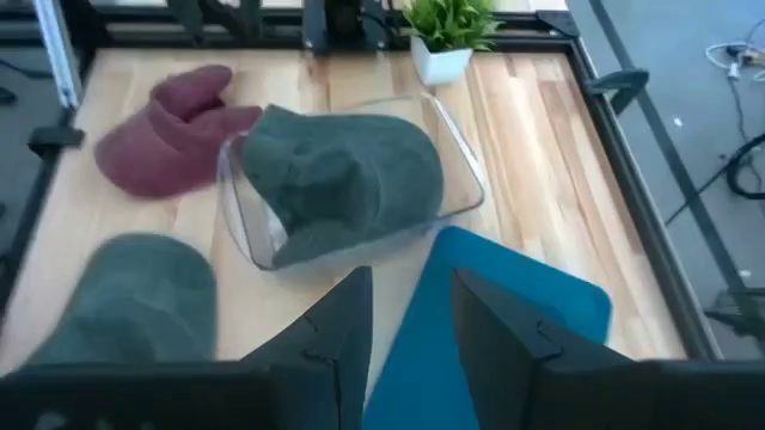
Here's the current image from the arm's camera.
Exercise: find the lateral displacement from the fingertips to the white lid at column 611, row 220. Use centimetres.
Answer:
I can't see the white lid here.
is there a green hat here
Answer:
yes
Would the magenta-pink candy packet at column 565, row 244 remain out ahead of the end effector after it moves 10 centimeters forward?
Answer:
I can't spot any magenta-pink candy packet.
